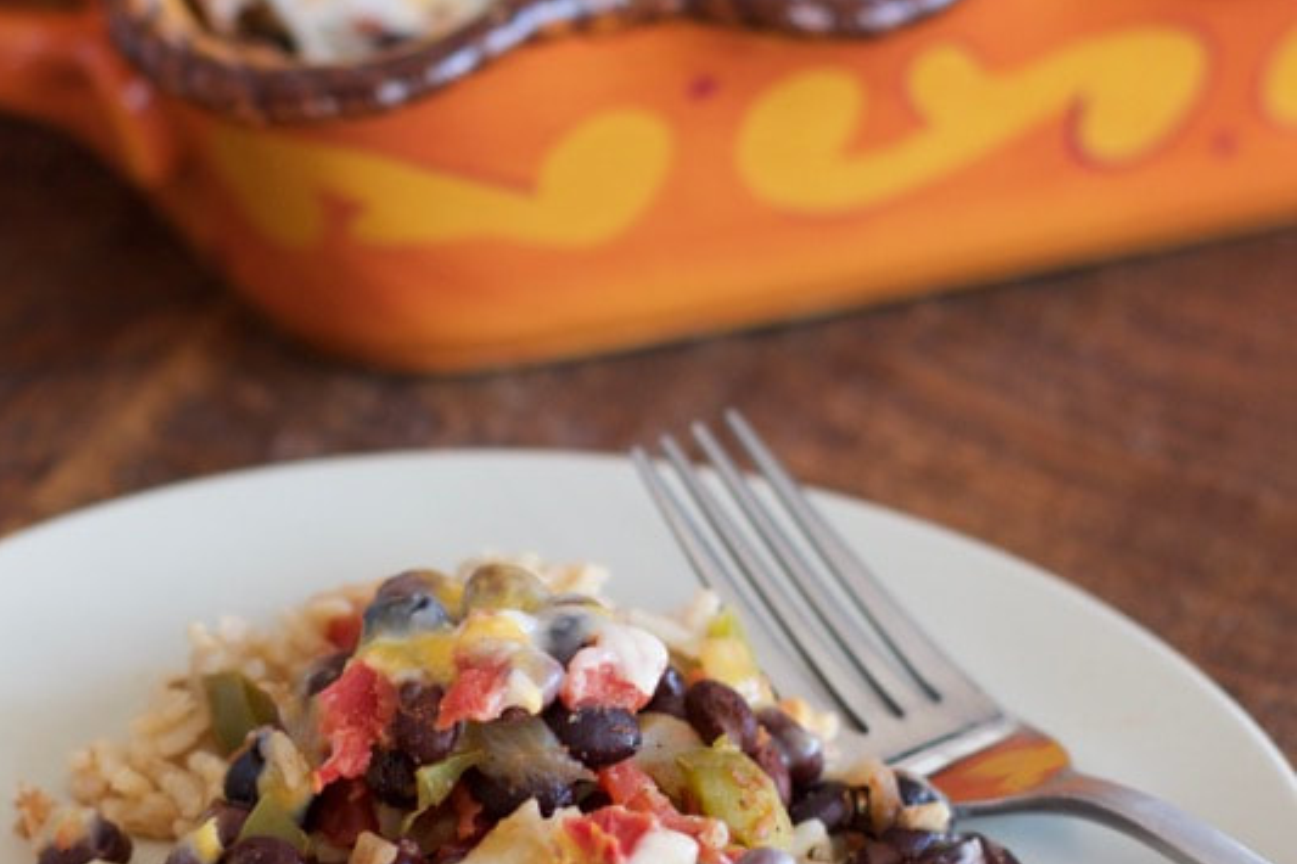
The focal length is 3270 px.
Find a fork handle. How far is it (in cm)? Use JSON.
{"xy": [1166, 840], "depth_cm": 38.8}
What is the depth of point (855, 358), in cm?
57.6
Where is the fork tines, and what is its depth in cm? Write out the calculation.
Position in the image: (809, 592)
Edge pixels: (663, 441), (940, 733)
Size in the image = √((940 - 663)² + (733 - 441)²) = 402 px
True size ≈ 5.4 cm
Depth = focal length · true size / size in the image = 3270 · 5.4 / 402 = 43.9 cm
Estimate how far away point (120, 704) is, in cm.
43.1
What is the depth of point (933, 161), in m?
0.56
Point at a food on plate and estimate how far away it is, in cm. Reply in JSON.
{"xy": [475, 860], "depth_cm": 37.1}
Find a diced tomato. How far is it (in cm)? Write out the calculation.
Position in the image: (354, 721)
Edge pixels: (319, 789), (368, 665)
Size in the image = √((368 - 319)² + (789 - 665)²) = 133 px
True size ≈ 1.6 cm
Depth = focal length · true size / size in the image = 3270 · 1.6 / 133 = 39.3 cm
